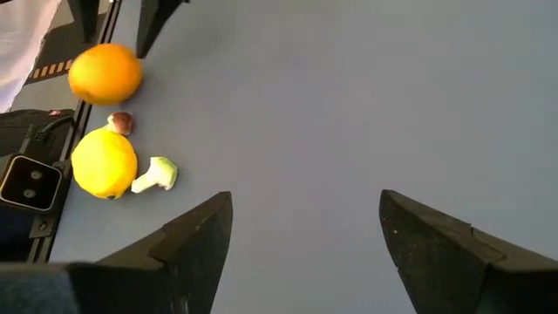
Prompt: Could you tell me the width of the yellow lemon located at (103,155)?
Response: 55 millimeters

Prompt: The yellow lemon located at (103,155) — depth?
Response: 238 millimeters

